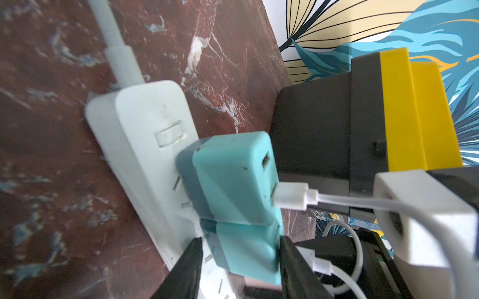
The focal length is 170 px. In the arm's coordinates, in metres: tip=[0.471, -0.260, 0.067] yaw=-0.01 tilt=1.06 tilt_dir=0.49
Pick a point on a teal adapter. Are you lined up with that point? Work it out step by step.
Teal adapter: at (249, 258)
Where the gripper would land, going straight down: (239, 243)
Offset right in the image ≈ -0.001 m
Offset up in the image ≈ -0.006 m
Image right, in the arm's axes = (cos(yaw), sin(yaw)) = (cos(-0.01), sin(-0.01)) = (1.000, -0.010)
Image up, in the arm's axes = (-sin(yaw), cos(yaw)) = (0.010, 1.000)
Move = offset right × image right + offset up × image up = -0.001 × (1.000, -0.010) + (-0.006) × (0.010, 1.000) = (-0.001, -0.006) m
Target = tip + move = (0.471, -0.260) + (-0.001, -0.006) = (0.470, -0.266) m
Length of the move = √((-0.001)² + (-0.006)²) = 0.006 m
Lined up (within 0.02 m)? 0.006 < 0.02, so yes
